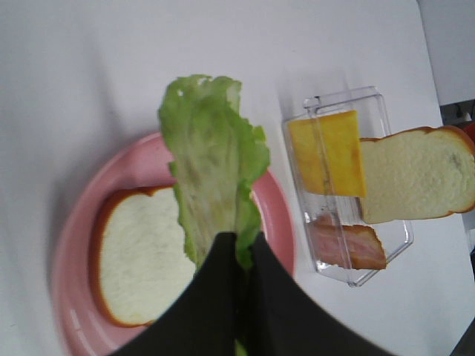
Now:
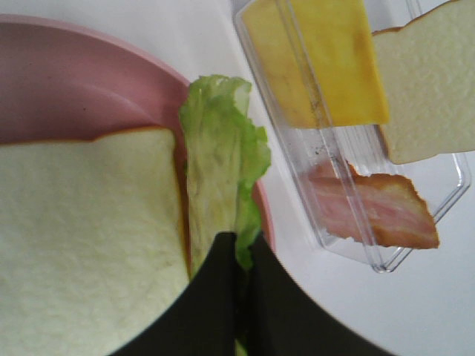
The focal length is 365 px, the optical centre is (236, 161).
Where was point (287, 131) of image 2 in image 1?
[305, 194]
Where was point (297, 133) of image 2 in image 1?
[312, 196]
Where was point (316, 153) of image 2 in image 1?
[322, 209]
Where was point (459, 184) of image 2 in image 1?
[405, 241]
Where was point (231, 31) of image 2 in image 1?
[279, 130]
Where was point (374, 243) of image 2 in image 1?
[350, 267]
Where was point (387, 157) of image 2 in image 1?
[362, 219]
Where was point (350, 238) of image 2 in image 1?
[336, 264]
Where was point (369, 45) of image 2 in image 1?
[359, 158]
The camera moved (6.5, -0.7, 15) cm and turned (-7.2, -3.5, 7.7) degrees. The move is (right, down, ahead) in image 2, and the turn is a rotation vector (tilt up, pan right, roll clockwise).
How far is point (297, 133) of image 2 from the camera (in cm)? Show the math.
In image 1: (312, 196)
Lens distortion: small
Without the rotation = (312, 196) rotated by (7.2, 3.5, -7.7) degrees = (336, 138)
Parallax in x = 336 − 297 = 39 px
Pixels from centre = 336 − 236 = 100 px
Depth = (focal length × move right − pixels from centre × move ahead) / parallax = (365 × 6.5 − 100 × 15) / 39 = (2372.5 − 1500) / 39 = 872.5 / 39 = 22.4 cm
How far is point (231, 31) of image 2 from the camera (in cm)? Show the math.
In image 1: (279, 130)
Lens distortion: small
Without the rotation = (279, 130) rotated by (7.2, 3.5, -7.7) degrees = (295, 75)
Parallax in x = 295 − 231 = 64 px
Pixels from centre = 295 − 236 = 59 px
Depth = (focal length × move right − pixels from centre × move ahead) / parallax = (365 × 6.5 − 59 × 15) / 64 = (2372.5 − 885) / 64 = 1487.5 / 64 = 23.2 cm
